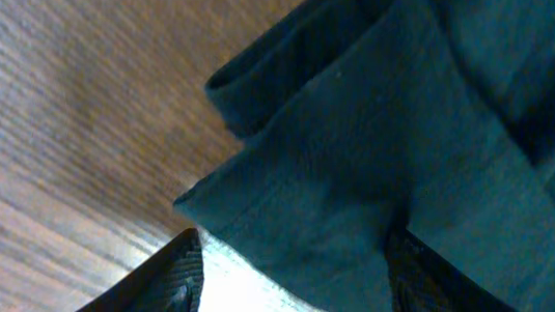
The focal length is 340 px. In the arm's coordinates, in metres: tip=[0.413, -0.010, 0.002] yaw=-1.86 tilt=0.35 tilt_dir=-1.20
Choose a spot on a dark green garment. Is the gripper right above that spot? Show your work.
Dark green garment: pixel (424, 98)
Going straight down, the gripper lands at: (294, 245)
Offset right in the image ~ 0.029 m
Offset up in the image ~ 0.043 m
Image right, in the arm's axes = (cos(yaw), sin(yaw)) = (cos(-1.86), sin(-1.86)) = (-0.285, -0.958)
Image up, in the arm's axes = (-sin(yaw), cos(yaw)) = (0.958, -0.285)
Move = offset right * image right + offset up * image up = 0.029 * (-0.285, -0.958) + 0.043 * (0.958, -0.285) = (0.033, -0.040) m
Goal = tip + move = (0.413, -0.010) + (0.033, -0.040) = (0.446, -0.050) m
Distance to move = sqrt(0.033**2 + (-0.040)**2) = 0.052 m
Lined up (within 0.02 m)? 0.052 >= 0.02, so no
